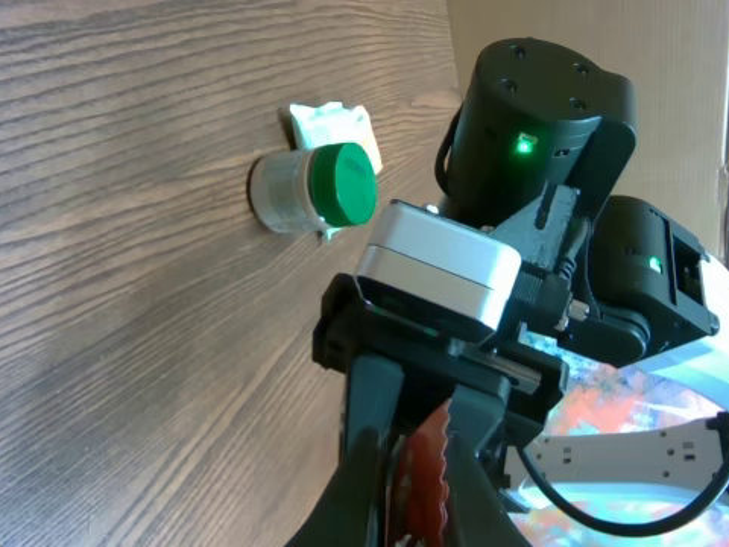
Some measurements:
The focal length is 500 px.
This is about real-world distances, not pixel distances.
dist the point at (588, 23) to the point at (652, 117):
187 millimetres.
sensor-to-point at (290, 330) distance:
447 millimetres.
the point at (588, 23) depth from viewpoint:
763 millimetres.
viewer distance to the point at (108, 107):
303 millimetres.
